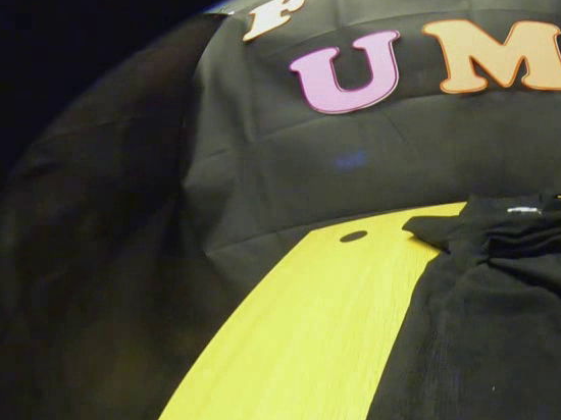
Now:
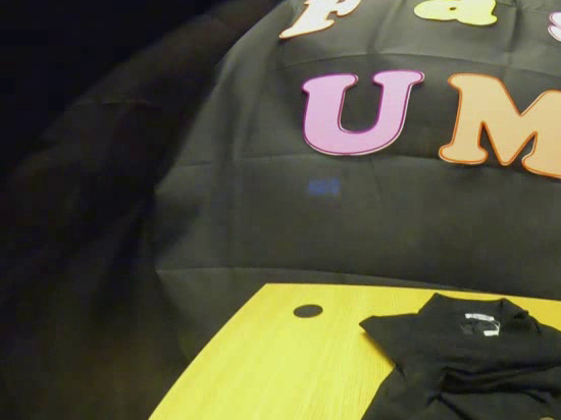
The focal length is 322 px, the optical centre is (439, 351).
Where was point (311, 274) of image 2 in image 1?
[353, 217]
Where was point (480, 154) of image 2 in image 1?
[480, 81]
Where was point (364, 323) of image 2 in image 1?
[406, 225]
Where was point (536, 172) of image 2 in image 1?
[539, 88]
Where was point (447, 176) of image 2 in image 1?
[457, 106]
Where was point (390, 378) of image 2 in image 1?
[436, 258]
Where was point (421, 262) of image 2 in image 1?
[458, 183]
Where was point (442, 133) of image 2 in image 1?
[436, 72]
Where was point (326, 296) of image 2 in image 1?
[370, 223]
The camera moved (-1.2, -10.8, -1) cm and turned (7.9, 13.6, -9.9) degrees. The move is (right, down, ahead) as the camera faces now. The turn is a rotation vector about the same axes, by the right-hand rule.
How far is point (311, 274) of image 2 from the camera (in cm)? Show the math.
Same point in image 1: (353, 217)
Lens distortion: too large to triangulate
Depth by eye ≈ 74.2 cm
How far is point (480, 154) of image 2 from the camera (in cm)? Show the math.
Same point in image 1: (480, 81)
Lens distortion: too large to triangulate
Depth by eye ≈ 61.2 cm
